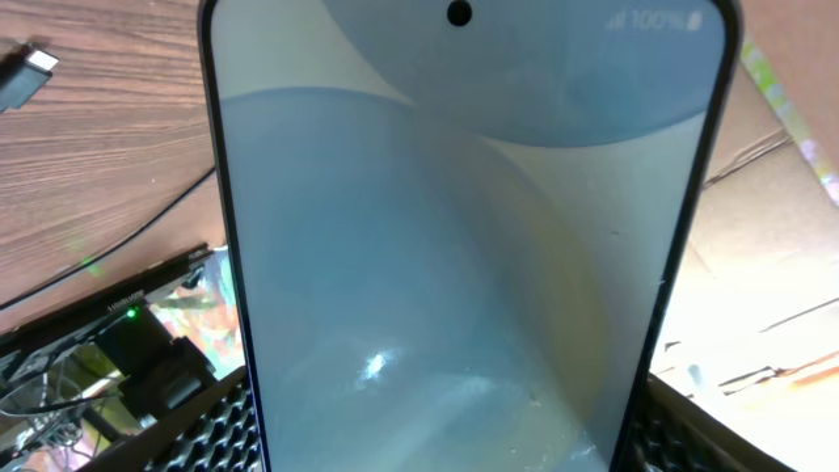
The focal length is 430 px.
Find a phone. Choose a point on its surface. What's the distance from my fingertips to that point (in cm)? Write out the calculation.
Where the fingertips would meet: at (416, 387), depth ≈ 9.5 cm
Phone: at (464, 139), depth ≈ 6.3 cm
Forward = object depth − fingertip depth = 6.3 − 9.5 = -3.2 cm
Right of the fingertips ≈ 0.8 cm
Down from the fingertips ≈ -4.8 cm
Straight-line distance = √(forward² + right² + down²) = √((-3.2)² + 0.8² + (-4.8)²) = 5.8 cm
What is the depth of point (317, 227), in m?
0.070
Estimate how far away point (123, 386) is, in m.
0.440
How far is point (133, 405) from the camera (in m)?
0.436
